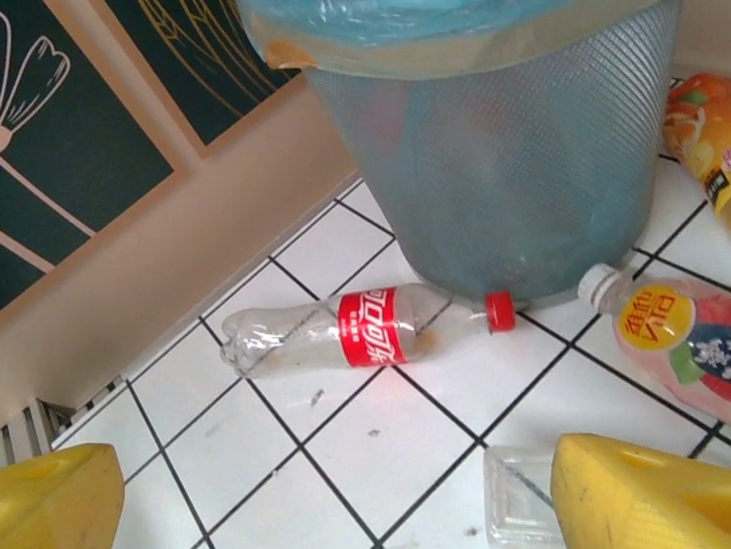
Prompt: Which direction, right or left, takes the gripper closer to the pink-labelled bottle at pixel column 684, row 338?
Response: Right

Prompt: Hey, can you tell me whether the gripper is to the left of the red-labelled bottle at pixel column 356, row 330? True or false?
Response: True

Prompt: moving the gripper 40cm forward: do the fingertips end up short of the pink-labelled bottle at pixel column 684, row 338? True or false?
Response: False

